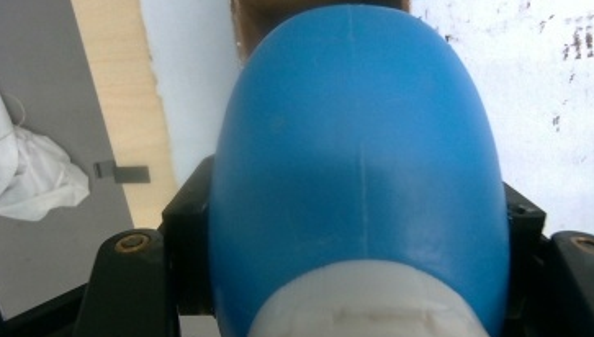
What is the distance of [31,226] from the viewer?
4.015 ft

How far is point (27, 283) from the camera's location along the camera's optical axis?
130.6 centimetres

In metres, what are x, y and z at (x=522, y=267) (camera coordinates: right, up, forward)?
(0.049, -0.021, 0.076)

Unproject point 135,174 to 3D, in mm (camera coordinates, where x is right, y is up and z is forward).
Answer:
(-198, -7, 437)

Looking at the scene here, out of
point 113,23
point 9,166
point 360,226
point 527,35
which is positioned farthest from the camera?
point 9,166

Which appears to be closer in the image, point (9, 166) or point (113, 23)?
point (113, 23)

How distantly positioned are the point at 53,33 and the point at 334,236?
129.9 cm

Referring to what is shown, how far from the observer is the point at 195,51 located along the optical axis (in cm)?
37.4

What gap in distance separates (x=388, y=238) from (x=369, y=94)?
0.028 metres

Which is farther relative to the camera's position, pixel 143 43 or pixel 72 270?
pixel 72 270

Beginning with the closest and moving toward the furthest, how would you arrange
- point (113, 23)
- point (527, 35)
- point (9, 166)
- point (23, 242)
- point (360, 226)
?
point (360, 226) → point (527, 35) → point (113, 23) → point (9, 166) → point (23, 242)

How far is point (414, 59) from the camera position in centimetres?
7.4

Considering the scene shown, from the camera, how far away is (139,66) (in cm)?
39.4

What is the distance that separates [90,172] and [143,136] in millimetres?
892

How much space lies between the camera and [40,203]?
45.73 inches

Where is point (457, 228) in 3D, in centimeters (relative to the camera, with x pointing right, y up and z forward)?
(3.0, -1.1, 6.5)

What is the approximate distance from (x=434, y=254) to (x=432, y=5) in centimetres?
34.5

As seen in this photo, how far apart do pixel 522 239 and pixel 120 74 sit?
1.400 feet

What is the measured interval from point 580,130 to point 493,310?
0.399 m

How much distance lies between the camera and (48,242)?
124.2 cm

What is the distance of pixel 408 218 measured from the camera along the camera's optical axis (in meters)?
0.063

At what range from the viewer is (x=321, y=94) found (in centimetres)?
7.0

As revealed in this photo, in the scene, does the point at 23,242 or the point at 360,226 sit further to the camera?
the point at 23,242
